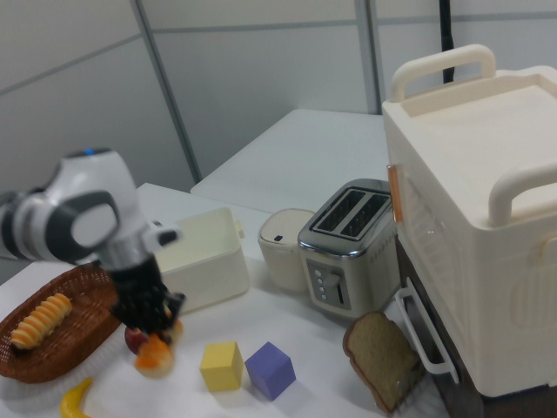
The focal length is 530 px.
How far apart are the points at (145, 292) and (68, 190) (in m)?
0.210
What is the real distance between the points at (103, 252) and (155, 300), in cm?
12.1
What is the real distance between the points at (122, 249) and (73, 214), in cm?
11.9
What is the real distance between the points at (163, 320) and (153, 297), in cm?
6.3
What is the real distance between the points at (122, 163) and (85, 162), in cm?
6.0
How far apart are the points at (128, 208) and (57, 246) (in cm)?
12.7
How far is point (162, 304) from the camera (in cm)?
85.1
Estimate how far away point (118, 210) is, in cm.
75.9
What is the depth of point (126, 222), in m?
0.776
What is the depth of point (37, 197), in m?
0.706
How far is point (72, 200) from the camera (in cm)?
68.9
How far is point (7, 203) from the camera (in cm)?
72.1
